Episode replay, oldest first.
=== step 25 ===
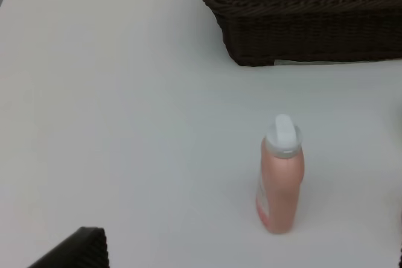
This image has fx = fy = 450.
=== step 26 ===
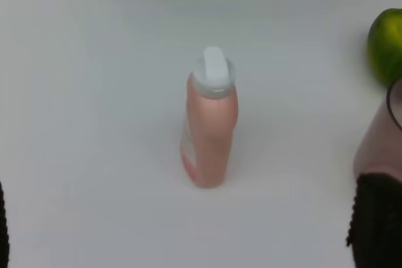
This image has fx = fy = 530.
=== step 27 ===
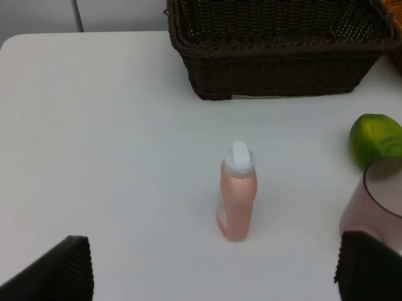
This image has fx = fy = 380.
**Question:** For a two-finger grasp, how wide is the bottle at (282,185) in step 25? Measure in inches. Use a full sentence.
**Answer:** Width-wise, the bottle at (282,185) in step 25 comes in at 1.4 inches.

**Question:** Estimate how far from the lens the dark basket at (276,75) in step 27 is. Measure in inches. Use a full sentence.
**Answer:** The dark basket at (276,75) in step 27 appears at a camera distance of 19.6 inches.

